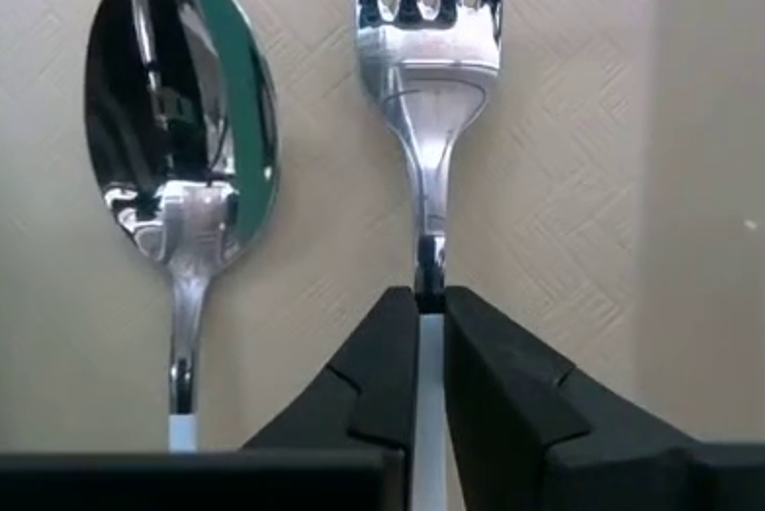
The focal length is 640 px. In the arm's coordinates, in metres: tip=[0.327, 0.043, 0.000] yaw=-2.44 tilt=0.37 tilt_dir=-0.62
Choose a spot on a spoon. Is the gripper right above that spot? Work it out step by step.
Spoon: at (180, 81)
Going straight down, the gripper lands at: (440, 311)
Gap right in the image ≈ -0.045 m
Gap up in the image ≈ 0.042 m
Image right, in the arm's axes = (cos(yaw), sin(yaw)) = (cos(-2.44), sin(-2.44)) = (-0.764, -0.645)
Image up, in the arm's axes = (-sin(yaw), cos(yaw)) = (0.645, -0.764)
Move = gap right * image right + gap up * image up = -0.045 * (-0.764, -0.645) + 0.042 * (0.645, -0.764) = (0.061, -0.003) m
Target = tip + move = (0.327, 0.043) + (0.061, -0.003) = (0.388, 0.040) m
Distance to move = sqrt(0.061^2 + (-0.003)^2) = 0.061 m
Lined up (within 0.02 m)? 0.061 >= 0.02, so no
